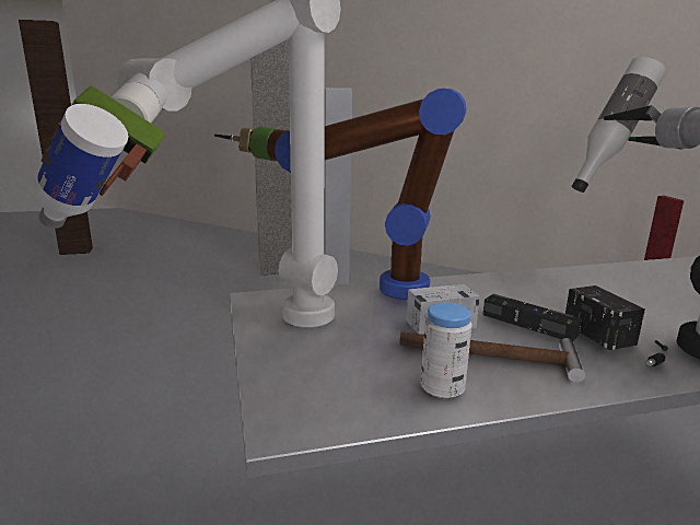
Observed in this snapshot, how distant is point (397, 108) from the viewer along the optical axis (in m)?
1.068

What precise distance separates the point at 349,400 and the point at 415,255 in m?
0.459

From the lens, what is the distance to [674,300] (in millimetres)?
1203

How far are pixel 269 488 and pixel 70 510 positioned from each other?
568mm

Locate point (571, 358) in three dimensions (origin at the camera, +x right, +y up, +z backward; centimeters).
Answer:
(37.8, -16.3, -88.7)

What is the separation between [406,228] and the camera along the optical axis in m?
1.131

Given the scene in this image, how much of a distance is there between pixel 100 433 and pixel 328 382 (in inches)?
53.09

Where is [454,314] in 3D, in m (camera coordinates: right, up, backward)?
(0.157, -0.078, -0.781)

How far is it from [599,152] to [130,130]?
92.8 centimetres

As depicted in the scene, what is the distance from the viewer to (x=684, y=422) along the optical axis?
6.367 feet

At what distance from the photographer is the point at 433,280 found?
4.252 feet

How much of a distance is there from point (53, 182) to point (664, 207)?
2412 mm

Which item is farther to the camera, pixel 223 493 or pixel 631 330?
pixel 223 493

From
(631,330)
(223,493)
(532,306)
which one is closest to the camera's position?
(631,330)

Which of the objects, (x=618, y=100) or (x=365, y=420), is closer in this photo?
(x=365, y=420)

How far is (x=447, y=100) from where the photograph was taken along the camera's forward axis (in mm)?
1028

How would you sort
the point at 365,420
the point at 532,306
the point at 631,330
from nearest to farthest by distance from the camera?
the point at 365,420 → the point at 631,330 → the point at 532,306

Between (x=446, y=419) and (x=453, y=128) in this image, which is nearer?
(x=446, y=419)

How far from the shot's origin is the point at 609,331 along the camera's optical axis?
0.964 m

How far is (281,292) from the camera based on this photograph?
1.206 metres

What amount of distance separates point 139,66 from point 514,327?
83.4 centimetres

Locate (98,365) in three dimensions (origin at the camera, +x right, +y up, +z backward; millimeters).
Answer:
(-1086, -447, -2251)

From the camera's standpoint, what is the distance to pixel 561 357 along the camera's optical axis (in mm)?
901
